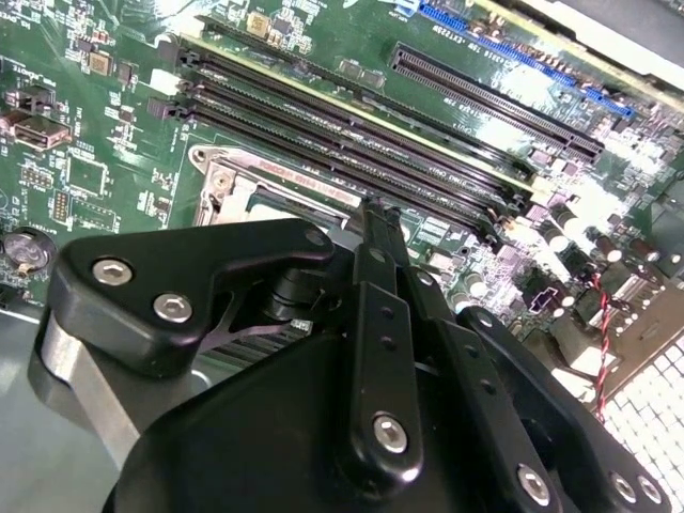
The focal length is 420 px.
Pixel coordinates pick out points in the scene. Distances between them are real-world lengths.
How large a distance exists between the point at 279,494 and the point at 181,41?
143 millimetres

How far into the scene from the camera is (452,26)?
149mm

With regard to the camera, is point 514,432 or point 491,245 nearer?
point 514,432

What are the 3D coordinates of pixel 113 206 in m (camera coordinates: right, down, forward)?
(-0.104, -0.022, 0.193)

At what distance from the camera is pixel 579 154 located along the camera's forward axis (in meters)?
0.163

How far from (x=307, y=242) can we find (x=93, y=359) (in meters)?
0.056

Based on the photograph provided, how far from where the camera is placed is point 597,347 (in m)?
0.192

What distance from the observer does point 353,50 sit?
156 millimetres

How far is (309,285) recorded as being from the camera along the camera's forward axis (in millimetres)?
108

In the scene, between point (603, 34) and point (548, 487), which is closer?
point (548, 487)

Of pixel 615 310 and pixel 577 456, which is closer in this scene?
pixel 577 456

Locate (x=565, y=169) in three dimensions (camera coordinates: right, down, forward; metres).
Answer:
(0.094, -0.035, 0.175)

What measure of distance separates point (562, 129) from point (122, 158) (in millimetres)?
180

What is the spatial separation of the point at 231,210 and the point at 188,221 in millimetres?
26

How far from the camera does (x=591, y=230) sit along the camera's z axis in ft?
0.627

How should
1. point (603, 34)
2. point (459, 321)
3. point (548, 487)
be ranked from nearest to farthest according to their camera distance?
point (548, 487) < point (603, 34) < point (459, 321)

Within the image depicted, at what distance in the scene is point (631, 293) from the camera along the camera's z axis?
0.189 meters

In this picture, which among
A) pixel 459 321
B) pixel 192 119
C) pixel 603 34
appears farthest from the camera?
pixel 192 119

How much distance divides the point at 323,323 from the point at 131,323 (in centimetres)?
5.1

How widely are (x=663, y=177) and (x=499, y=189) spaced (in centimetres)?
7.0

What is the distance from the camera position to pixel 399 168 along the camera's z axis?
0.176 metres

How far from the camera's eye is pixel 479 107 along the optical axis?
0.161 m

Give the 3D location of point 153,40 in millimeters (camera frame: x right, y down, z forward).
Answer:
(-70, -80, 157)
